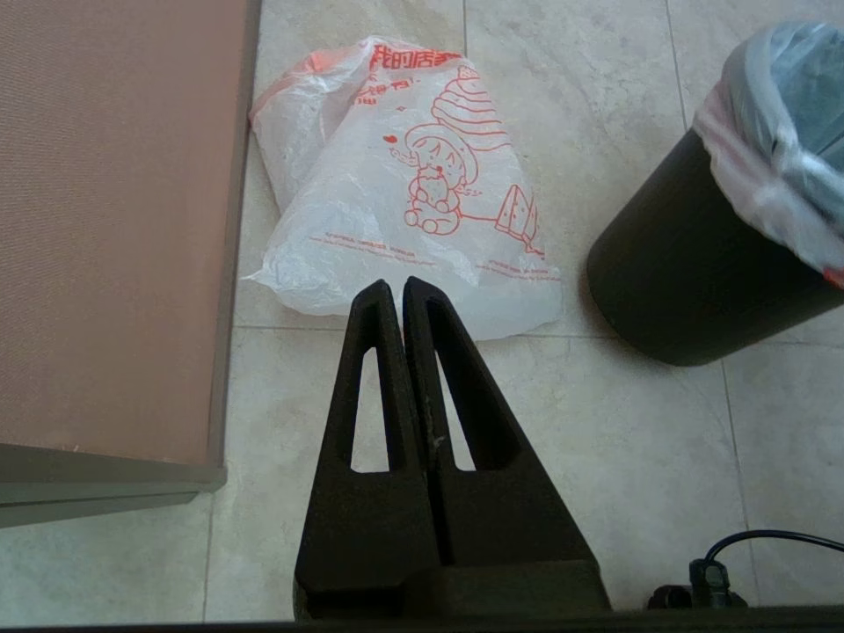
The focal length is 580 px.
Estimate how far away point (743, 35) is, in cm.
89.0
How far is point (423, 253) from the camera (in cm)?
60.4
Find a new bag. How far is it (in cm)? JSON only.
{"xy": [404, 192], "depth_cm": 61.8}
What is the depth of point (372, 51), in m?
0.782
